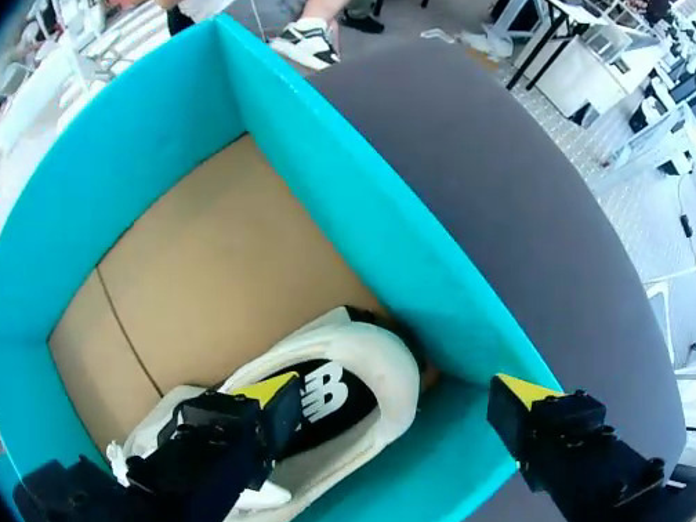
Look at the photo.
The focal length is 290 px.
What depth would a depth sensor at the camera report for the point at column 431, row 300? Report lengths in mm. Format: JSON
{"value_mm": 137}

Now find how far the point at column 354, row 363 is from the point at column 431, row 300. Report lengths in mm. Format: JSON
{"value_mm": 49}

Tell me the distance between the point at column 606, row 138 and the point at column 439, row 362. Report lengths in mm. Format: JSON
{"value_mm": 2359}

